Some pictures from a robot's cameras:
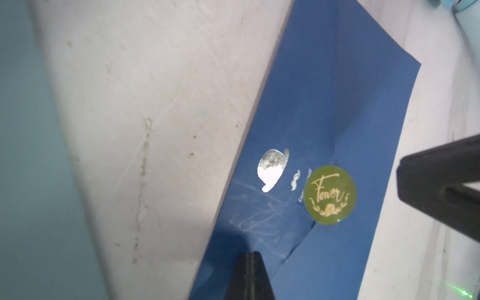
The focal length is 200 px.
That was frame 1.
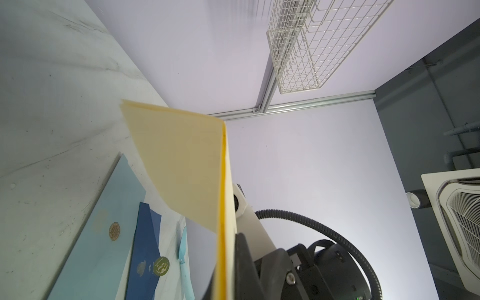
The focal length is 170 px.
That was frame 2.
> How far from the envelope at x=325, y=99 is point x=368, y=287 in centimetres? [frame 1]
12.7 cm
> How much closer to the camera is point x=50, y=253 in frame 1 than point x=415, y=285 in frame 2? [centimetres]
60.0 cm
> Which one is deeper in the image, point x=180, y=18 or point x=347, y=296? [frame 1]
point x=347, y=296
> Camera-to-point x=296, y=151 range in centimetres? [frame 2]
77.7 cm
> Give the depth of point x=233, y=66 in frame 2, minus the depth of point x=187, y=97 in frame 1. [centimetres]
42.1 cm
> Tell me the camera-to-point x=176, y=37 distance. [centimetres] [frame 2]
38.5 cm
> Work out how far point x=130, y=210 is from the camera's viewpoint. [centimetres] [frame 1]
8.2 cm
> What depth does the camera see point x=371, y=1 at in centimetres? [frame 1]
12.7 cm
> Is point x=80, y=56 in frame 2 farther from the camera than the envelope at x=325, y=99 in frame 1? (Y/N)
Y
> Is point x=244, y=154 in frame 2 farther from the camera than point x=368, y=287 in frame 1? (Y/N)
Y
